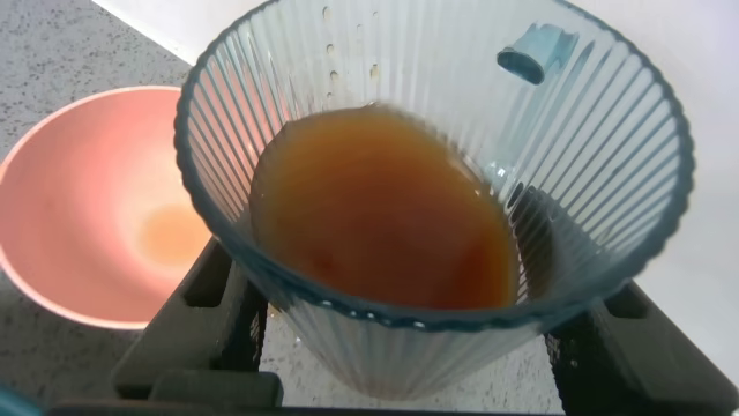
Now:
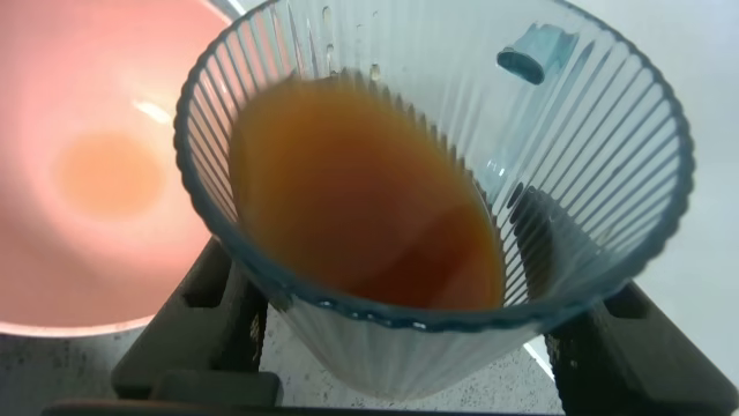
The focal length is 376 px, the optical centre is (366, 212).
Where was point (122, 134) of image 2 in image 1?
[179, 204]
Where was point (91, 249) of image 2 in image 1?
[170, 287]
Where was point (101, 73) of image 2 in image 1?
[156, 165]
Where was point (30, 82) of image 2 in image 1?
[115, 182]
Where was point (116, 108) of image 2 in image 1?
[171, 187]
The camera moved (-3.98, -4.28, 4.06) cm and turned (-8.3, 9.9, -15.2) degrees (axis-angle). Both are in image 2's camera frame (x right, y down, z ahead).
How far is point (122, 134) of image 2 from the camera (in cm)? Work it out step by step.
Match in image 1: (179, 204)
Lens distortion: small
Corrected for the turn = (179, 204) rotated by (8.3, -9.9, 15.2) degrees = (102, 80)
Parallax in y = 80 - 134 = -54 px
Pixels from centre = 80 - 212 = -132 px
Depth = (focal length * move down - pixels from centre * move ahead) / parallax = (376 * (-4.28) - (-132) * 4.06) / (-54) = (-1609.28 - (-535.92)) / (-54) = -1073.36 / (-54) = 19.9 cm
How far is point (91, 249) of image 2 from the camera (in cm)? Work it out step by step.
Match in image 1: (170, 287)
Lens distortion: small
Corrected for the turn = (170, 287) rotated by (8.3, -9.9, 15.2) degrees = (74, 169)
Parallax in y = 169 - 249 = -80 px
Pixels from centre = 169 - 212 = -43 px
Depth = (focal length * move down - pixels from centre * move ahead) / parallax = (376 * (-4.28) - (-43) * 4.06) / (-80) = (-1609.28 - (-174.58)) / (-80) = -1434.7 / (-80) = 17.9 cm
